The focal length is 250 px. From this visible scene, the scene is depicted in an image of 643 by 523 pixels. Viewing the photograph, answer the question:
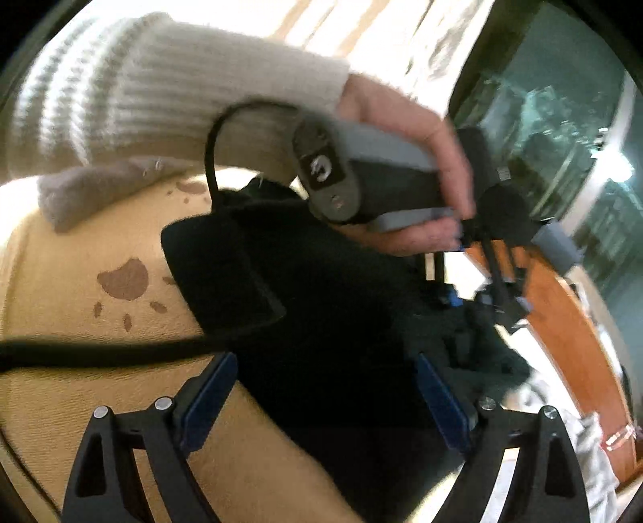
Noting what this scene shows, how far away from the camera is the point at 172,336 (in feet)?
0.40

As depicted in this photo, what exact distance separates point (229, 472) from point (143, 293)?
0.12 metres

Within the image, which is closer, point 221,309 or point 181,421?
point 181,421

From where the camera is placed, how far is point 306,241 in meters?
0.20

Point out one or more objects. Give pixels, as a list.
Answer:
- cream ribbed sleeve (160, 93)
- trailing black cable (100, 354)

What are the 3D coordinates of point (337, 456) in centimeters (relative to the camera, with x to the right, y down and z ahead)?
(0.7, 9.7, 11.5)

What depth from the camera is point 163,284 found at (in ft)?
0.47

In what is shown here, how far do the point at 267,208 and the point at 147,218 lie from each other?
11.2 centimetres

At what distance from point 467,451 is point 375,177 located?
8.6cm

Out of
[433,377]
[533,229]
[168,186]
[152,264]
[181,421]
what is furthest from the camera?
[168,186]

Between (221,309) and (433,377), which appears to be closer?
(433,377)

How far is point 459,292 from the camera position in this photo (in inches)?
16.62

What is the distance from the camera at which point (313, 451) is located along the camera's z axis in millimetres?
114

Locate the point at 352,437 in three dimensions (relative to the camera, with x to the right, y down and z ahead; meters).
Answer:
(0.016, 0.089, 0.124)

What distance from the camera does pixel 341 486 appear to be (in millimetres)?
104

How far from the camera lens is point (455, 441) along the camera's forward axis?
6.2 cm

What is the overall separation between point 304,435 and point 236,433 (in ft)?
0.12

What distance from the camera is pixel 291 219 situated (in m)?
0.21
